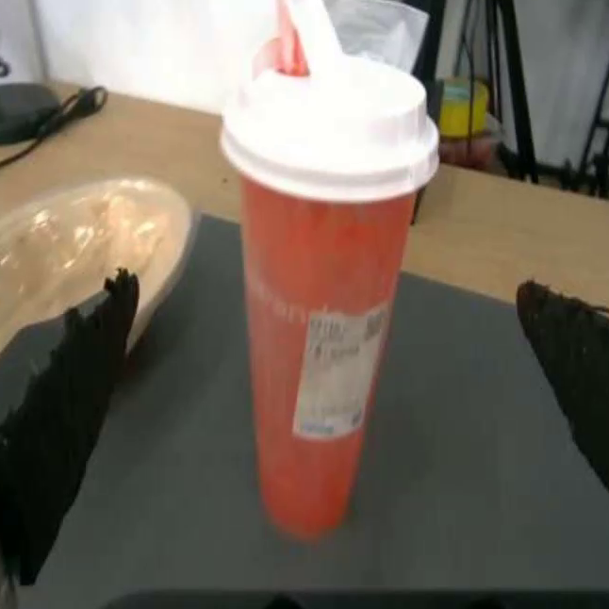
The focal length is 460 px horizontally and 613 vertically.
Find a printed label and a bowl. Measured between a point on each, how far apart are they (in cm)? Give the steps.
Printed label: pixel (341, 341), depth: about 19.4 cm
Bowl: pixel (45, 256), depth: about 36.3 cm
Offset across the image: about 22.0 cm
Depth offset = 36.3 - 19.4 = 16.9 cm
Total distance = sqrt(offset across the image^2 + depth offset^2) = sqrt(22.0^2 + 16.9^2) = 27.7 cm
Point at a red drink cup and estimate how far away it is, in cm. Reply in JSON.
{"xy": [335, 156], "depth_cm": 16.1}
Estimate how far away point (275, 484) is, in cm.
25.2
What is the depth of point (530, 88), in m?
2.433
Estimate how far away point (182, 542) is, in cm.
26.3
